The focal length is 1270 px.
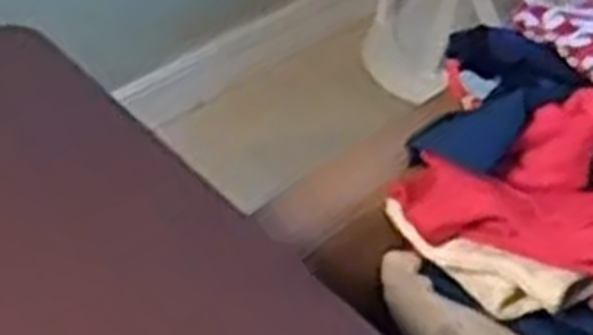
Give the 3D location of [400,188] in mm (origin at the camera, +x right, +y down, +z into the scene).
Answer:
(84, 17, 1021)

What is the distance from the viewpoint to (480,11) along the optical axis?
2080 millimetres

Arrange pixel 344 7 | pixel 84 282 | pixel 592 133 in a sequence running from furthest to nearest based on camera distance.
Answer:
pixel 344 7 > pixel 592 133 > pixel 84 282

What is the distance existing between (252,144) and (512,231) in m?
1.366

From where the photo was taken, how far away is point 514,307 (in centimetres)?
95.2

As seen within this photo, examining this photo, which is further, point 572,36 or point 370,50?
point 370,50

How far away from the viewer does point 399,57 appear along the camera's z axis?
225.9cm

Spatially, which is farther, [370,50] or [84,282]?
[370,50]

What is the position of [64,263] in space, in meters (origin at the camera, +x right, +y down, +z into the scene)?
(-0.140, 0.057, 0.781)

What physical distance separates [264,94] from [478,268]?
134.0cm

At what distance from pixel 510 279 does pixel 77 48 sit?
1.344 meters

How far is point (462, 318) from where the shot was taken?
97.9cm

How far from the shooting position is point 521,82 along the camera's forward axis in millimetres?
964

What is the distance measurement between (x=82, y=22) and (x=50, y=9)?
5.8 cm

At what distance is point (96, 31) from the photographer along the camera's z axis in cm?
215.8

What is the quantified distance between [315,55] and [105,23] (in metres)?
0.379

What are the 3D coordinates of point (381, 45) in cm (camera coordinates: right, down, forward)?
(15.3, -22.0, 228.2)

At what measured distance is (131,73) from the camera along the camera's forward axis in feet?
7.245

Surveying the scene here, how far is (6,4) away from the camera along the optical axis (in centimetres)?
208.3

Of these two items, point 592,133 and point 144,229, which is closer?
point 144,229

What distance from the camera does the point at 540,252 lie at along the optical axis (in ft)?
3.048

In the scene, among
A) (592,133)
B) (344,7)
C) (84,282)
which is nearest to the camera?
(84,282)

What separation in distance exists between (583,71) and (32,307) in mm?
440
